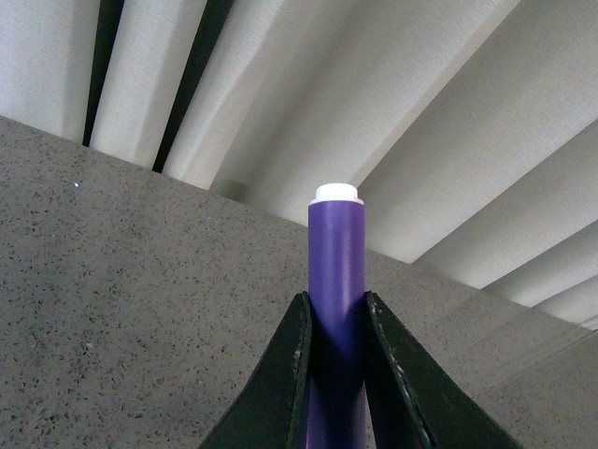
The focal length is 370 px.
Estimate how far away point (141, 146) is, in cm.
30.9
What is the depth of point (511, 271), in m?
0.530
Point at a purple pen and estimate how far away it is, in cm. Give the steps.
Pixel: (337, 212)
Edge pixels: (316, 316), (362, 316)
Span in the image = 362 − 316 = 46 px
True span ≈ 1.1 cm
Depth = focal length × true span / span in the image = 370 × 1.1 / 46 = 8.8 cm
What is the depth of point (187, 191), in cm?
32.8
